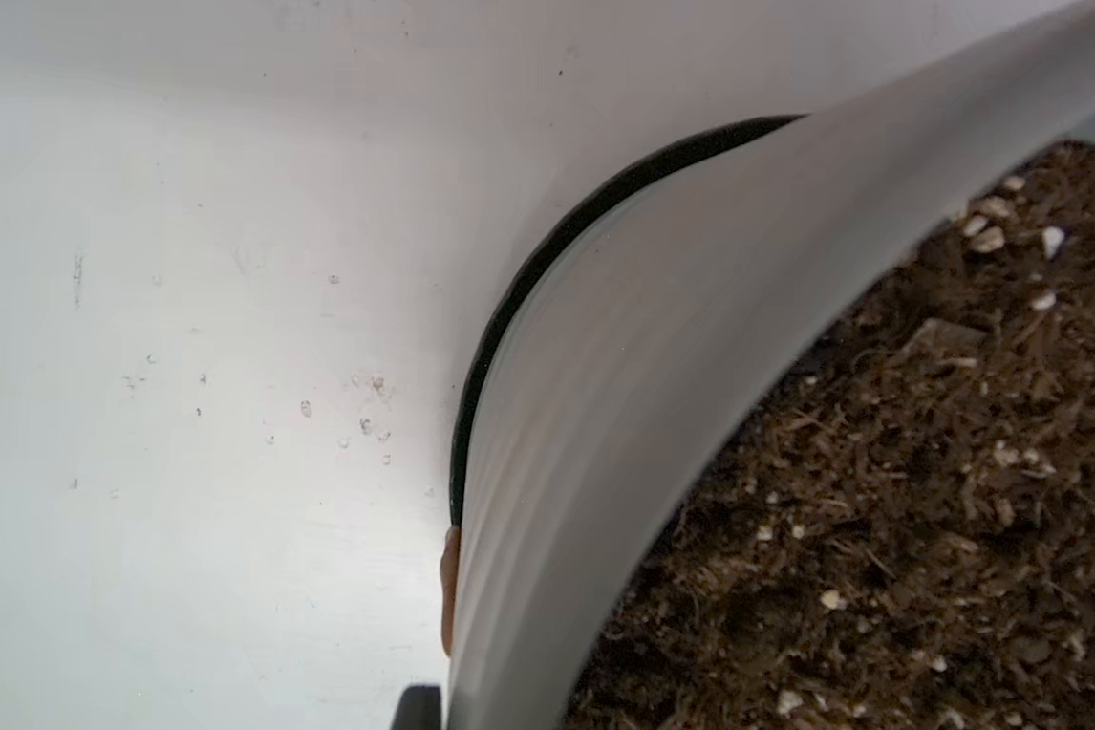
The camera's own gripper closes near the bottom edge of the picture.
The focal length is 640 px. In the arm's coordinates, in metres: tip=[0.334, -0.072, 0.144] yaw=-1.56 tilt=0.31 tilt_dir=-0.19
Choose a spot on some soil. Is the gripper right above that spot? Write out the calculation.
Soil: at (969, 684)
Spot straight below the gripper: (454, 435)
Gap right in the image ≈ 0.110 m
Gap up in the image ≈ -0.026 m
Image right, in the arm's axes = (cos(yaw), sin(yaw)) = (cos(-1.56), sin(-1.56)) = (0.011, -1.000)
Image up, in the arm's axes = (-sin(yaw), cos(yaw)) = (1.000, 0.011)
Move = gap right × image right + gap up × image up = 0.110 × (0.011, -1.000) + (-0.026) × (1.000, 0.011) = (-0.025, -0.110) m
New position = tip + move = (0.334, -0.072) + (-0.025, -0.110) = (0.309, -0.182) m
Distance to move = √((-0.025)² + (-0.110)²) = 0.113 m
Lined up (within 0.02 m)? 0.113 ≥ 0.02, so no
